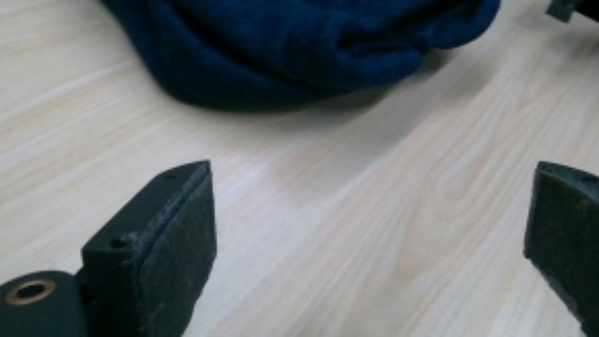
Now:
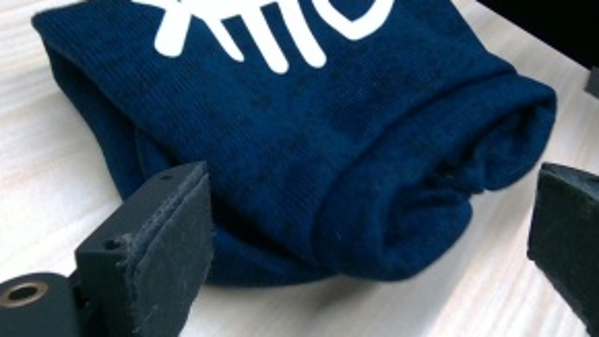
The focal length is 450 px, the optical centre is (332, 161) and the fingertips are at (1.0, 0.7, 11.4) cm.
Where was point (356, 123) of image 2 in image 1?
[325, 0]
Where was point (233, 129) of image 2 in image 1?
out of view
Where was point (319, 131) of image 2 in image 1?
[294, 1]
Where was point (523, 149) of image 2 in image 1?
[469, 23]
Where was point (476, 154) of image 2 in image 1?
[427, 25]
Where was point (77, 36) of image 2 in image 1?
out of view
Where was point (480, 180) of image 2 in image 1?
[428, 38]
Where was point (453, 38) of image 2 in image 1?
out of view
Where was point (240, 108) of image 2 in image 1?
out of view
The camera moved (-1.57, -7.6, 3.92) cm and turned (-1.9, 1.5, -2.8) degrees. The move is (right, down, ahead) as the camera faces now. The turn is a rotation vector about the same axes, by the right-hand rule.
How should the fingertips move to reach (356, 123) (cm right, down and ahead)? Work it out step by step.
In image 1: (325, 0)
Lens distortion: small
Corrected for the turn = (325, 0) rotated by (1.9, -1.5, 2.8) degrees = (321, -18)
Shift in y = -18 - 123 = -141 px
Pixels from centre = -18 - 161 = -179 px
Depth = (focal length * move down - pixels from centre * move ahead) / shift = (450 * (-7.6) - (-179) * 3.92) / (-141) = (-3420 - (-701.68)) / (-141) = -2718.32 / (-141) = 19.3 cm
Right of the camera = (x - centre x) * depth / focal length = (356 - 332) * 19.3 / 450 = 1.0 cm
Down from the camera = (y - centre y) * depth / focal length = (123 - 161) * 19.3 / 450 = -1.6 cm
Offset = (right, down, depth) - fingertips = (1.0, -1.6, 19.3) - (1.0, 0.7, 11.4) = (0.0, -2.3, 7.9) cm
Between the fingers? no
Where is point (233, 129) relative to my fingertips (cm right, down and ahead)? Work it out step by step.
In image 1: out of view, so can't triangulate
Depth ~ 15.3 cm
Right of the camera = (x - centre x) * depth / focal length = (233 - 332) * 15.3 / 450 = -3.4 cm
Down from the camera = (y - centre y) * depth / focal length = (129 - 161) * 15.3 / 450 = -1.1 cm
Offset = (right, down, depth) - fingertips = (-3.4, -1.1, 15.3) - (1.0, 0.7, 11.4) = (-4.4, -1.8, 3.9) cm
Between the fingers? no
